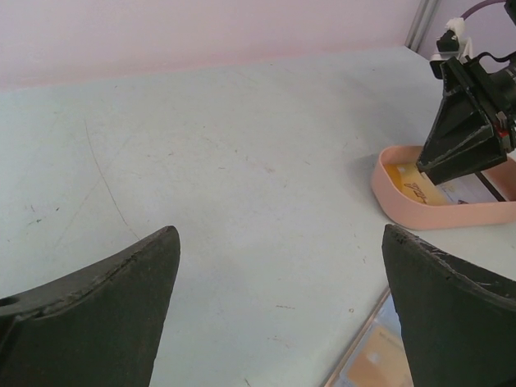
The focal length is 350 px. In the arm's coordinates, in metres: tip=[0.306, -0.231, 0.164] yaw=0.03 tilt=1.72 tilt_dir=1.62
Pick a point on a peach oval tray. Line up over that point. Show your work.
Peach oval tray: at (419, 216)
Going straight down, the gripper lands at: (251, 375)
Gap right in the image ≈ 0.162 m
Gap up in the image ≈ 0.152 m
Image right, in the arm's axes = (cos(yaw), sin(yaw)) = (cos(0.03), sin(0.03)) = (1.000, 0.030)
Image up, in the arm's axes = (-sin(yaw), cos(yaw)) = (-0.030, 1.000)
Move = gap right · image right + gap up · image up = 0.162 · (1.000, 0.030) + 0.152 · (-0.030, 1.000) = (0.157, 0.157) m
Goal = tip + move = (0.306, -0.231) + (0.157, 0.157) = (0.463, -0.074) m
Distance to move = √(0.157² + 0.157²) = 0.222 m
Lined up to begin with (within 0.02 m)? 0.222 ≥ 0.02, so no
